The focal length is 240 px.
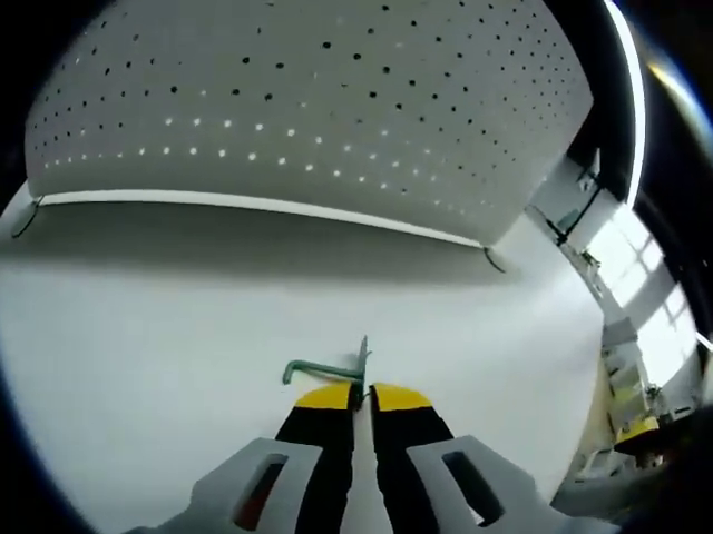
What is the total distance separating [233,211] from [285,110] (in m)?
0.098

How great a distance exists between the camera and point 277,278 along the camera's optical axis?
0.158 metres

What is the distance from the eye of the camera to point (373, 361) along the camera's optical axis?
5.73 inches

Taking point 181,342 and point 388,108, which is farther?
point 388,108

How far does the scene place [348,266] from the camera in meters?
0.197

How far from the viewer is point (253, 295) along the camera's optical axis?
141mm

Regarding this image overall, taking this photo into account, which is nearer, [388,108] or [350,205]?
[388,108]

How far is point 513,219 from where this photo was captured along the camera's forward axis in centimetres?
33.6

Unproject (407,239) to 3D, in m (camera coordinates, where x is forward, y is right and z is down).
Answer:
(0.272, 0.056, -0.038)

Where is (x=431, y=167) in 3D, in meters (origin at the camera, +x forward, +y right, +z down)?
(0.220, 0.075, -0.109)

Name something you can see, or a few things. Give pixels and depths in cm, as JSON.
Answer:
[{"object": "green hook", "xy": [329, 368], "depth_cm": 12.5}, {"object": "pegboard", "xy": [334, 100], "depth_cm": 14.6}]

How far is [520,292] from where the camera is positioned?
332 mm

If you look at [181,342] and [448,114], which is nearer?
[181,342]

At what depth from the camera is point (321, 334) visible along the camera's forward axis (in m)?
0.144

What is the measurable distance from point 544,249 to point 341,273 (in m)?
1.005

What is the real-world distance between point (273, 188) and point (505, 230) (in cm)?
37.1

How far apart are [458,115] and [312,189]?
0.525ft

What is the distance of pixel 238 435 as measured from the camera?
0.083 meters
